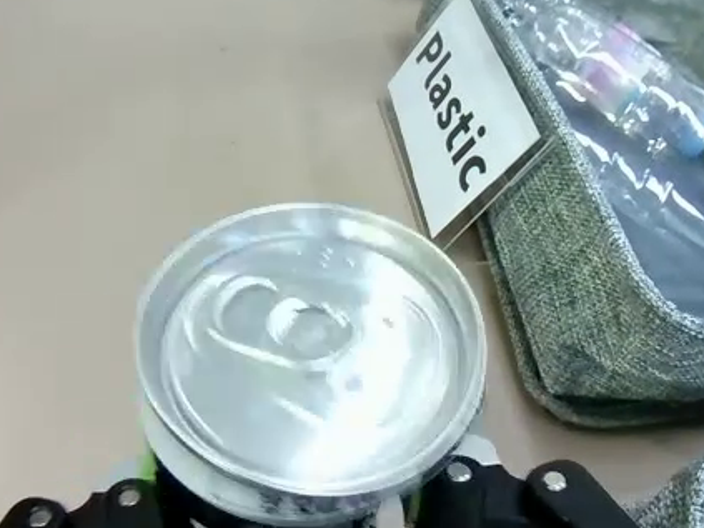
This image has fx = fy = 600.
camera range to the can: 10.0 centimeters
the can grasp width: 5.9 centimeters
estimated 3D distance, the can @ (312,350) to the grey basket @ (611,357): 14.0 centimeters
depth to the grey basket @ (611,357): 18.4 centimeters
